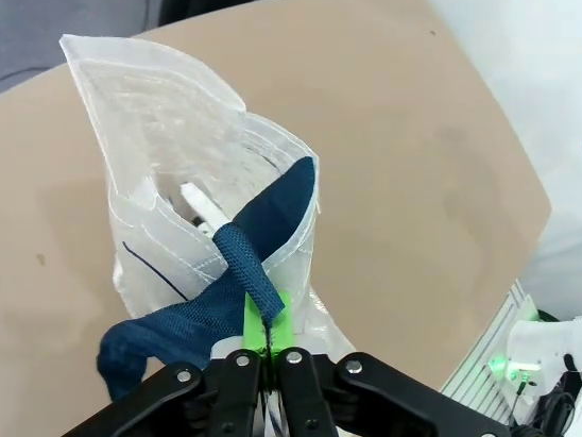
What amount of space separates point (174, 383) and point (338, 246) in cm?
36.3

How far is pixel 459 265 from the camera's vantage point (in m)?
0.527

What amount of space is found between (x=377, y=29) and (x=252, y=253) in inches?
23.04

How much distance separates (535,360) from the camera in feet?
2.210

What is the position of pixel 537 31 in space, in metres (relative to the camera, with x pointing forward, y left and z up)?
(1.013, -0.845, 0.634)

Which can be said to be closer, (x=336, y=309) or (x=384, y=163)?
(x=336, y=309)

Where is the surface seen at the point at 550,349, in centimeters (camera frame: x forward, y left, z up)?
(64.4, -54.2, -27.4)

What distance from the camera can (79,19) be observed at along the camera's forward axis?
124.7 centimetres

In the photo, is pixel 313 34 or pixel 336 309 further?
pixel 313 34

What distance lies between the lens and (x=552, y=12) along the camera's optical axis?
929 millimetres

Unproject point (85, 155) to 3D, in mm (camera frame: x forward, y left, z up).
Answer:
(352, 210, 64)

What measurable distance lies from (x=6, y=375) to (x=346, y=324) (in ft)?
1.199

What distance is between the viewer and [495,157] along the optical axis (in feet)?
2.108

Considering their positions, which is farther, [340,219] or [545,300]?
[545,300]

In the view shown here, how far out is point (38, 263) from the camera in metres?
0.310

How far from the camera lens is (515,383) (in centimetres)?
70.5

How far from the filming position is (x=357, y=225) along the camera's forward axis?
0.466 m

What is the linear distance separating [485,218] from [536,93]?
0.899 metres

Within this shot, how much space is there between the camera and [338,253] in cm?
44.5

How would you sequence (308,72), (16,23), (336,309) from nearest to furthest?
1. (336,309)
2. (308,72)
3. (16,23)

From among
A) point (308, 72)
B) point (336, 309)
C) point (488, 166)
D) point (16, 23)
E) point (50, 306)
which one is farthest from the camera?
point (16, 23)

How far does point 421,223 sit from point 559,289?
1382 mm

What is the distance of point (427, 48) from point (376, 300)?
0.479m
